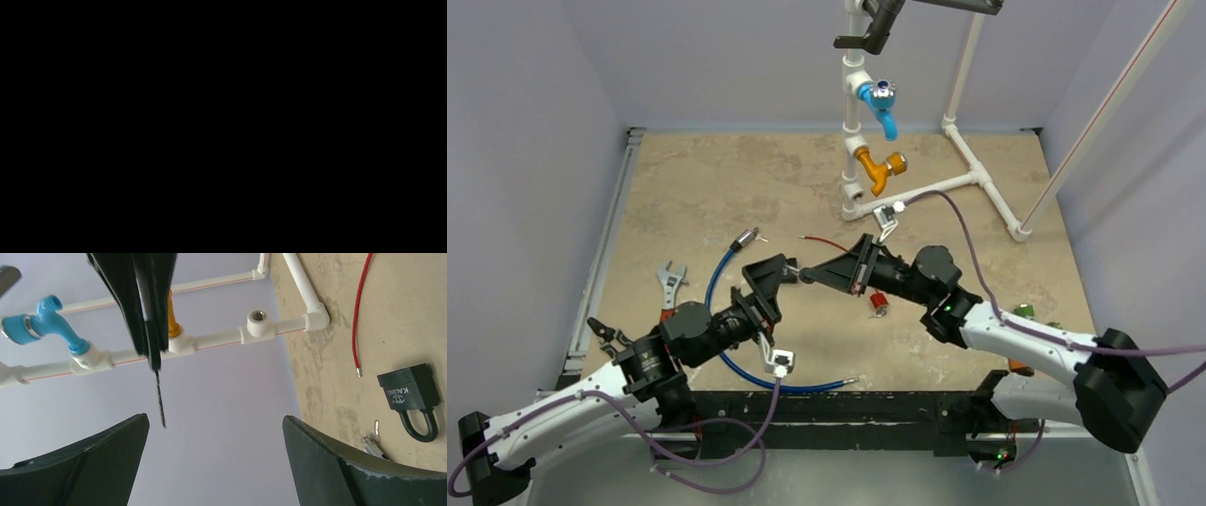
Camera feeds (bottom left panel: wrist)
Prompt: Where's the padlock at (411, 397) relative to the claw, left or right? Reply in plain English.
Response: Compared with the jaws, the padlock at (411, 397) is off to the right.

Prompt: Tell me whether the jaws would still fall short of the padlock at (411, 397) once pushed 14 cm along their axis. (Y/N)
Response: N

